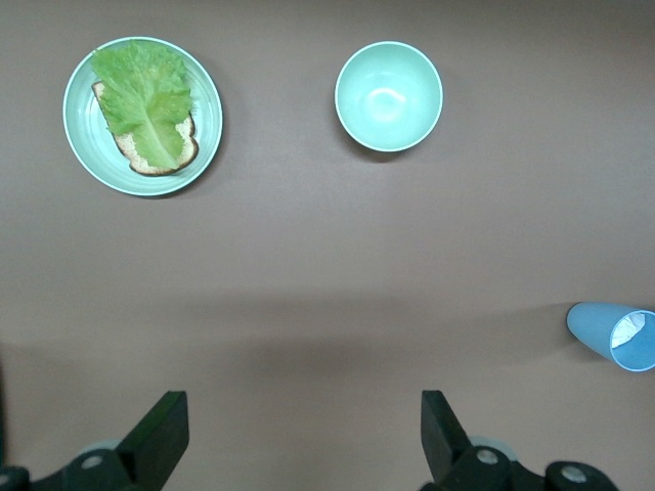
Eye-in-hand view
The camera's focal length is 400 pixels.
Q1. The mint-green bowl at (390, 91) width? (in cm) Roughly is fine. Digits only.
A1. 13

